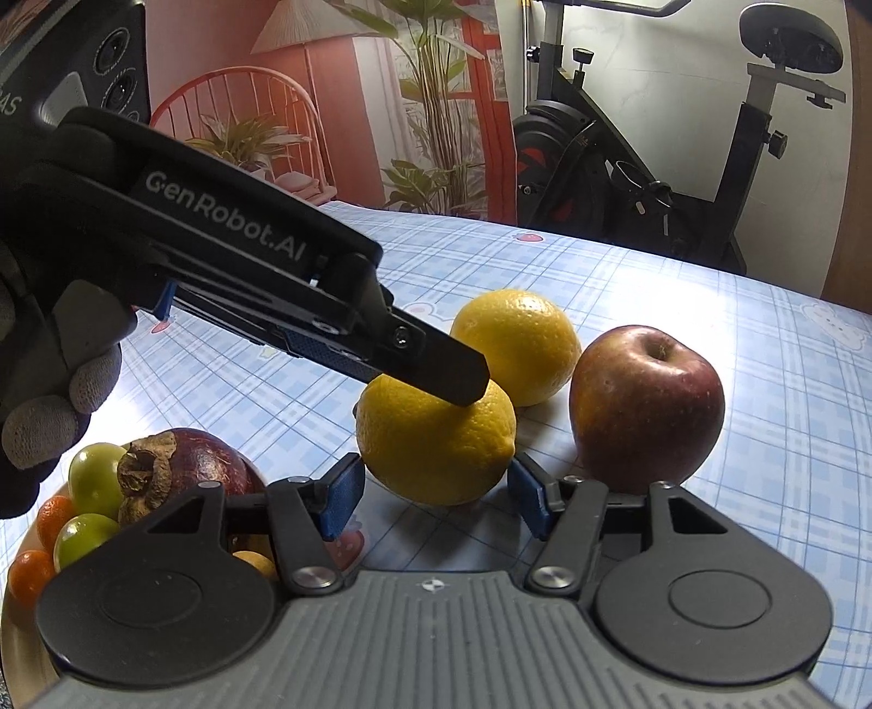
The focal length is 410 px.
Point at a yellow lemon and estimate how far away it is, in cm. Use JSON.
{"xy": [434, 451], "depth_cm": 11.8}
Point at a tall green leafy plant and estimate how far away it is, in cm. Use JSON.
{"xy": [437, 58], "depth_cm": 77.2}
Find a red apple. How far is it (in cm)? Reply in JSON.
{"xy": [646, 402], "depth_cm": 11.4}
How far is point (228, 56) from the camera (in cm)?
58.5
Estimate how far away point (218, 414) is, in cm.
22.9
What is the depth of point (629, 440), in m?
0.117
